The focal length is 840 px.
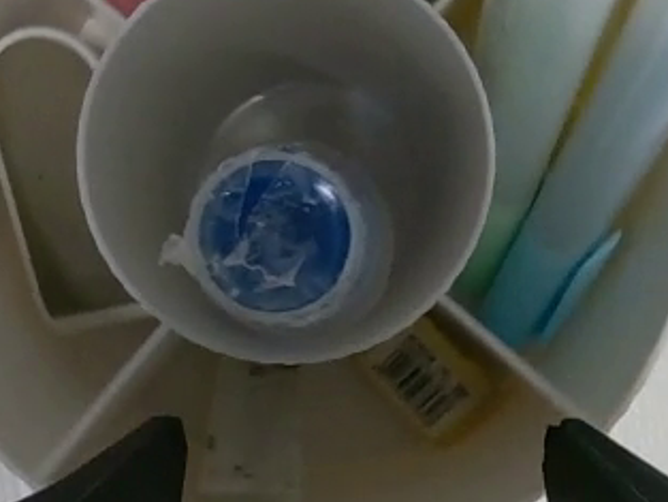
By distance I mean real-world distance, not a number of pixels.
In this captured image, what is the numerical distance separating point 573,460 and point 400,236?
1.82 inches

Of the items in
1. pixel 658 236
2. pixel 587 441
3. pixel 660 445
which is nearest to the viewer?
pixel 587 441

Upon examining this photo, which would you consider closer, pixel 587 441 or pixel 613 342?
pixel 587 441

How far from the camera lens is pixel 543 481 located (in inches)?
6.28

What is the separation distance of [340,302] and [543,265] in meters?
0.059

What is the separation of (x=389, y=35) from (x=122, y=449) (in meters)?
0.074

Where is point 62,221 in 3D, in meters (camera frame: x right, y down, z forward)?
(-0.058, -0.006, 0.183)

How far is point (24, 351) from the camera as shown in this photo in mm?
177

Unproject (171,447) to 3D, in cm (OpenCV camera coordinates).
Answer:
(-2.7, 3.3, 14.1)

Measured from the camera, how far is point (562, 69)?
13.9 centimetres

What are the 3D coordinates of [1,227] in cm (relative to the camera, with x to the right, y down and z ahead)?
(-6.8, -0.5, 17.7)

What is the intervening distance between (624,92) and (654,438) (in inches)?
5.34

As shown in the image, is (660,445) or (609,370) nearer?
(609,370)

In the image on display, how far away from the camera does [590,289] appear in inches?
6.80

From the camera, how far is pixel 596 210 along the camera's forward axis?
0.161m

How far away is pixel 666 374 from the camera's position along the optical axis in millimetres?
245

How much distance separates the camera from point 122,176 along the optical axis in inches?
5.24

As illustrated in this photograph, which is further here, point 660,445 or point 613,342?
point 660,445

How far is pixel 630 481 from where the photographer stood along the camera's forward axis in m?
0.106

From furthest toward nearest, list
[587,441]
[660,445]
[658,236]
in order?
1. [660,445]
2. [658,236]
3. [587,441]

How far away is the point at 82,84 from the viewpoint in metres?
0.172

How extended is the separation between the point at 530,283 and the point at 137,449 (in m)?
0.087

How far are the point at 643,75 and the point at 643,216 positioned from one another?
3.2cm
